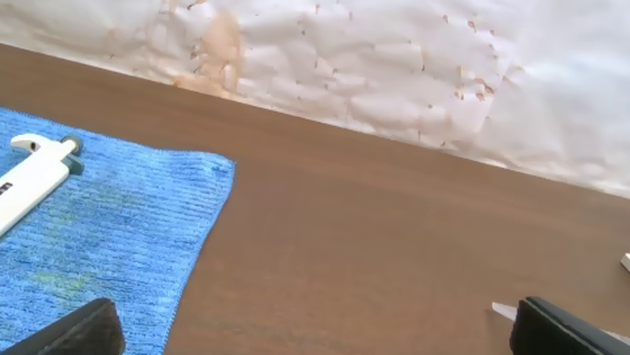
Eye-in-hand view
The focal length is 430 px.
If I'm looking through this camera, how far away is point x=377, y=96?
Around 602 millimeters.
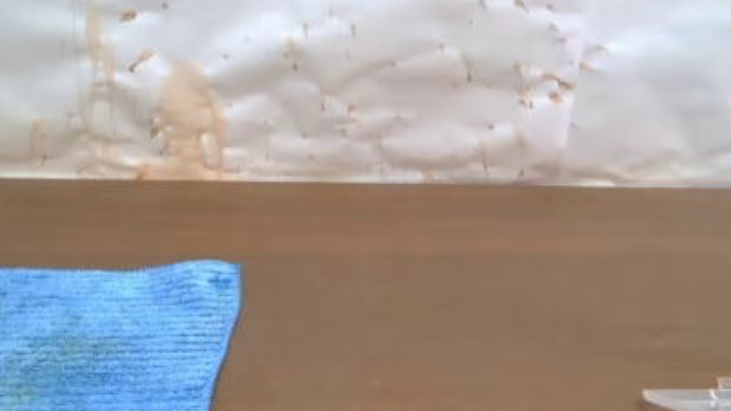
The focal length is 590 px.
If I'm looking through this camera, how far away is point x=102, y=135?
Around 586 millimeters.
